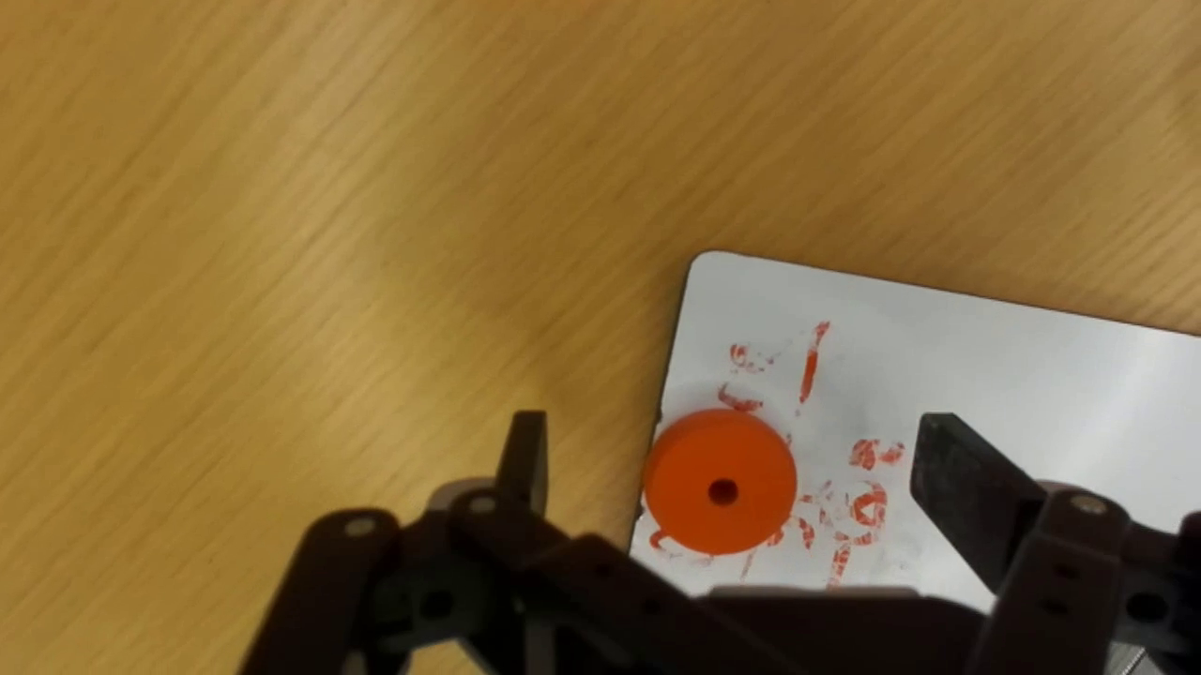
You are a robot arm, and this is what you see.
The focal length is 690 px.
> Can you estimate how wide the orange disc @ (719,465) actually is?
~3.7 centimeters
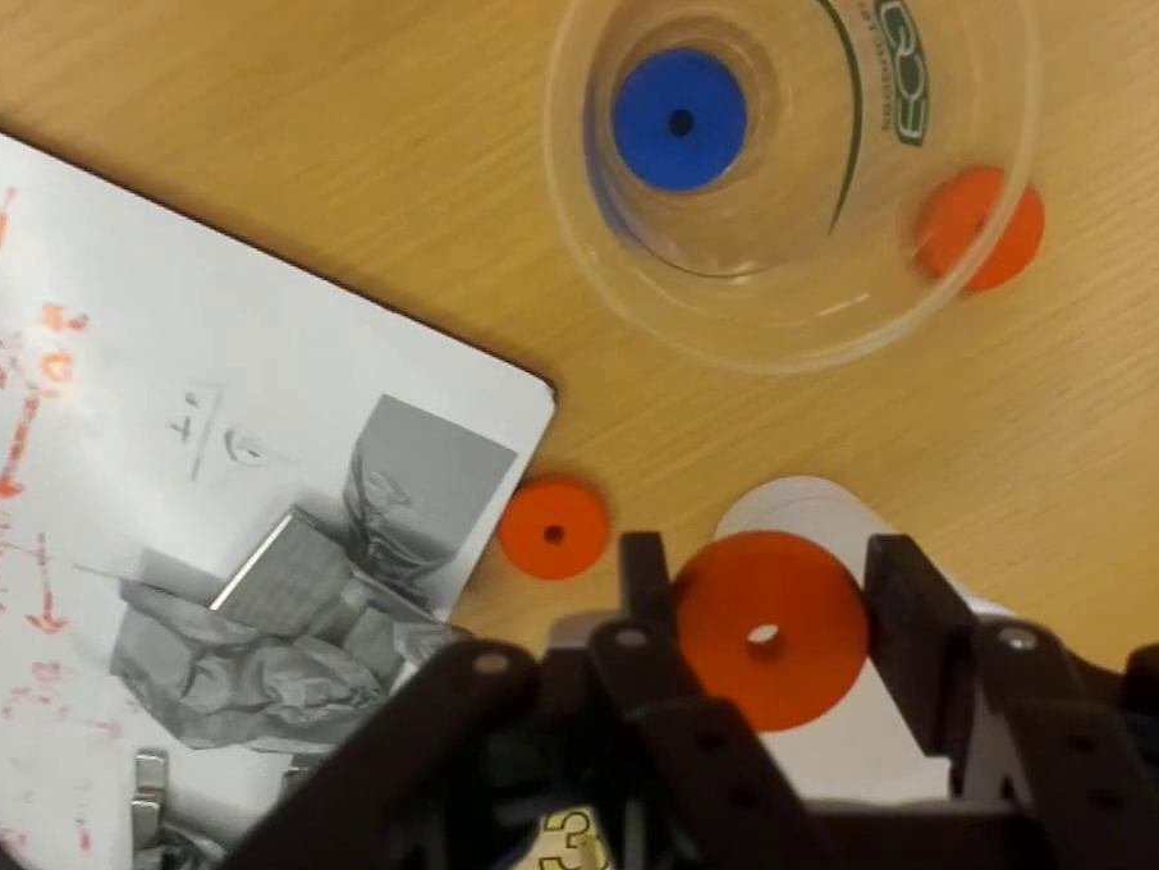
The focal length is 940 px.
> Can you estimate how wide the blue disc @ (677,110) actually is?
~3.8 centimeters
